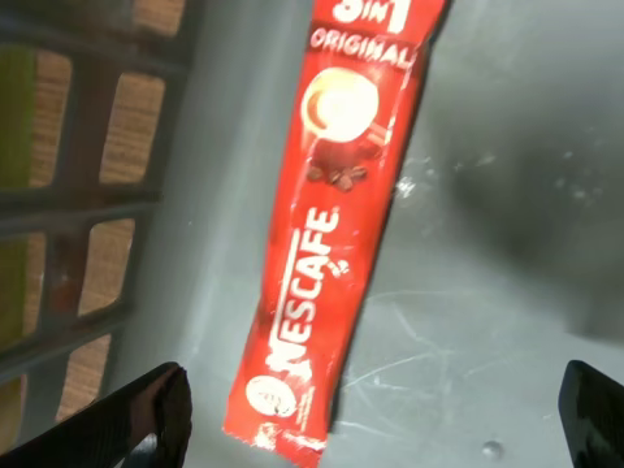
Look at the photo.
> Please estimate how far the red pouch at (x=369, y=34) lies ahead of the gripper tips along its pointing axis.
3.7 centimeters
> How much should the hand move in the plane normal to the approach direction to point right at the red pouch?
Left: 0.0 centimeters and up: 7.1 centimeters
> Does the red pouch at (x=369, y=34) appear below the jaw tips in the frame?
No
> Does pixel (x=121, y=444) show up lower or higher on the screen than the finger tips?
Lower
